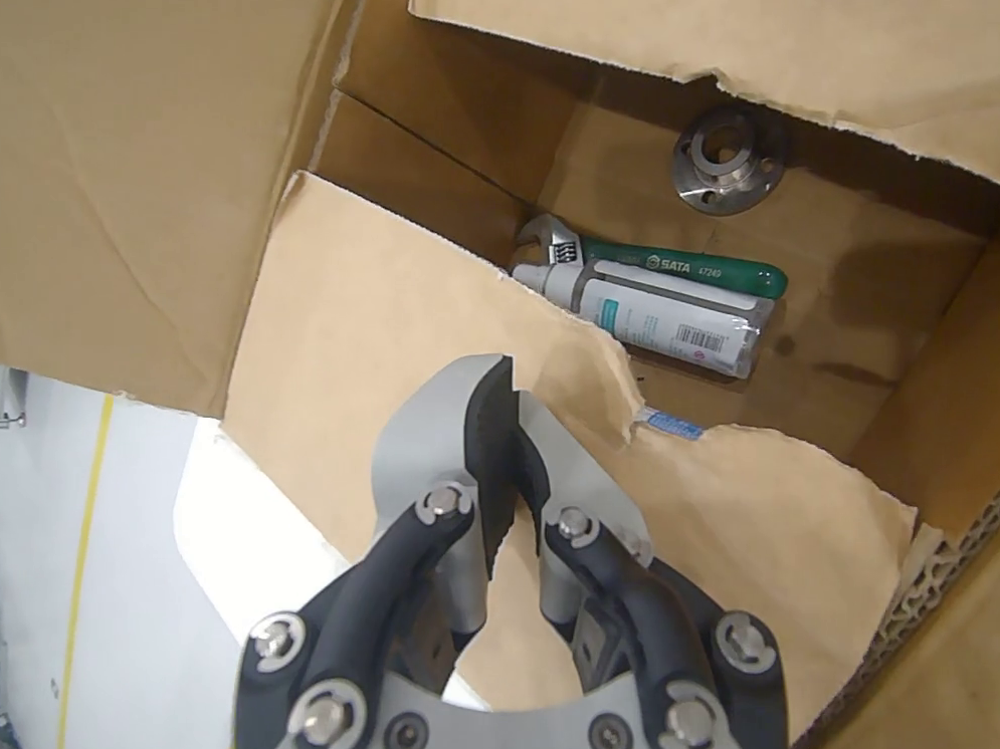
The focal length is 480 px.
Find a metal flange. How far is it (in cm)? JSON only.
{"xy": [729, 161], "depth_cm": 24.3}
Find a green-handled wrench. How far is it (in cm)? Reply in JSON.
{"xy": [693, 267], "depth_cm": 24.9}
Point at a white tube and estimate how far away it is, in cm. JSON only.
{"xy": [674, 328], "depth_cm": 22.9}
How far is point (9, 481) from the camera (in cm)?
301.9
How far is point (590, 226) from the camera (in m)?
0.29
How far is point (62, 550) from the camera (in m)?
2.54
